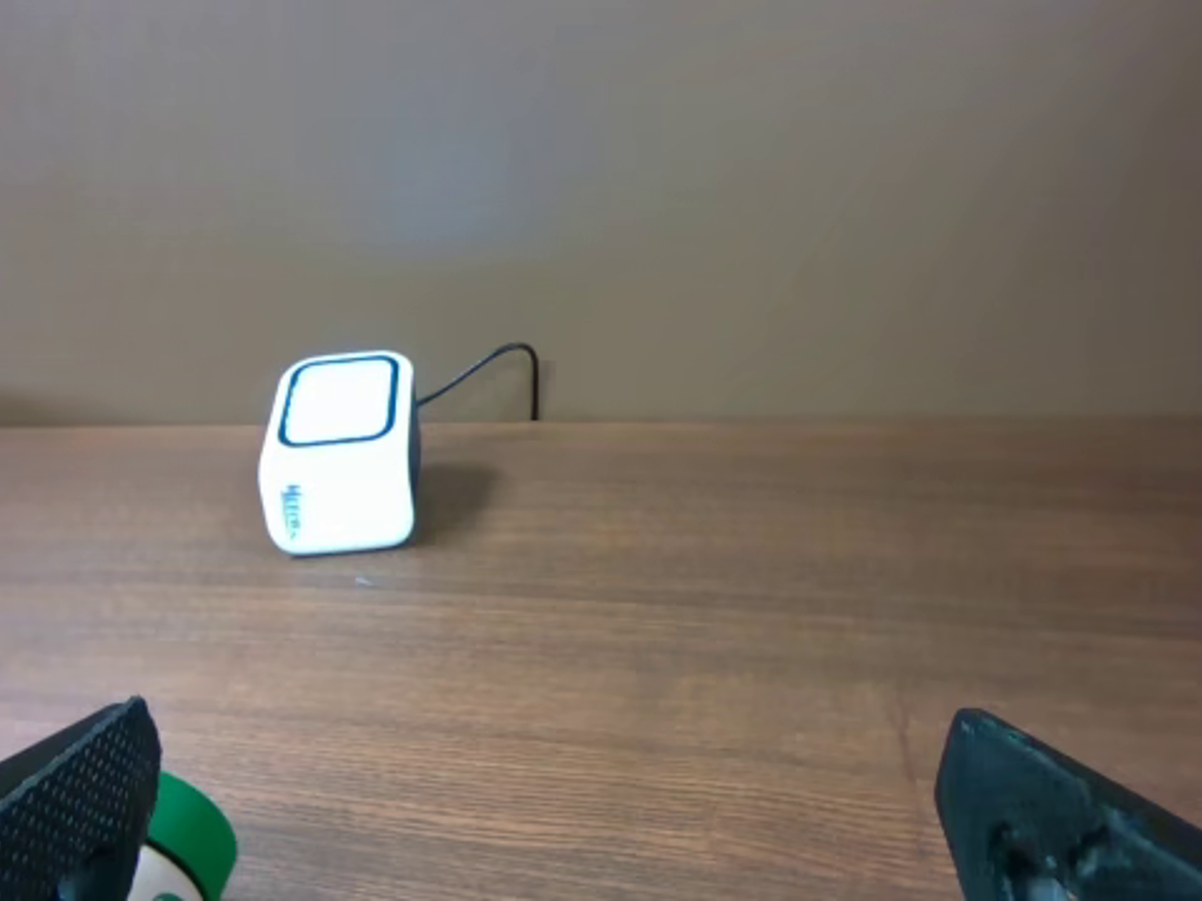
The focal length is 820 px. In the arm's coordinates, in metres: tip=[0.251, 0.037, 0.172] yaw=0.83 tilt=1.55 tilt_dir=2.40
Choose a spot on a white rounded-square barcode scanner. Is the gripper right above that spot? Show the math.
White rounded-square barcode scanner: at (341, 449)
Going straight down, the gripper lands: below the picture
Gap right in the picture ≈ -0.135 m
Gap up in the picture ≈ 0.364 m
Picture right, in the arm's axes = (cos(yaw), sin(yaw)) = (cos(0.83), sin(0.83)) = (0.675, 0.738)
Picture up, in the arm's axes = (-sin(yaw), cos(yaw)) = (-0.738, 0.675)
Move = gap right * picture right + gap up * picture up = -0.135 * (0.675, 0.738) + 0.364 * (-0.738, 0.675) = (-0.360, 0.146) m
Goal = tip + move = (0.251, 0.037) + (-0.360, 0.146) = (-0.109, 0.183) m
Distance to move = sqrt((-0.360)^2 + 0.146^2) = 0.388 m
Lined up (within 0.02 m)? 0.388 >= 0.02, so no
